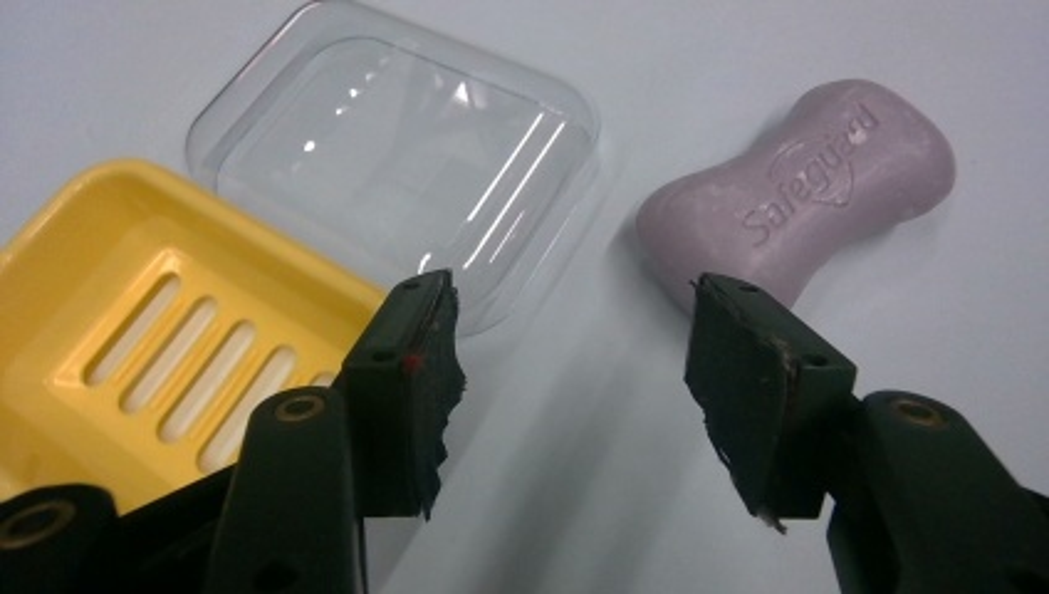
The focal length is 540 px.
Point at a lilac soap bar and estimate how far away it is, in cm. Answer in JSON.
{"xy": [847, 172], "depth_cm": 14.5}
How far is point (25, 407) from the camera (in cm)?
16.2
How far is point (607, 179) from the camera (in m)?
0.188
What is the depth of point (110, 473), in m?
0.155
